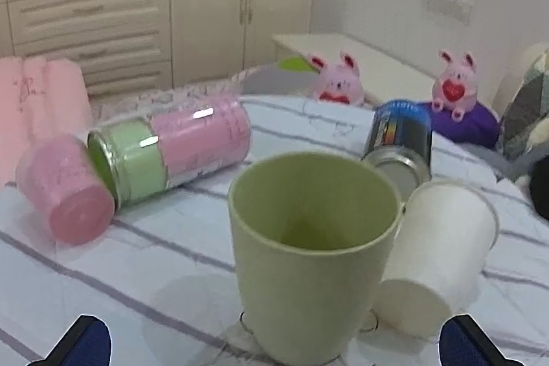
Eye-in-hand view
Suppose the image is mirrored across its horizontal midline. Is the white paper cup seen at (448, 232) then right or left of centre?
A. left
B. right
B.

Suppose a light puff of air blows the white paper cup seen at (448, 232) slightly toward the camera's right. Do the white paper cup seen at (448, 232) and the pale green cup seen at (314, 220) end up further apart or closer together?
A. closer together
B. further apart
B.

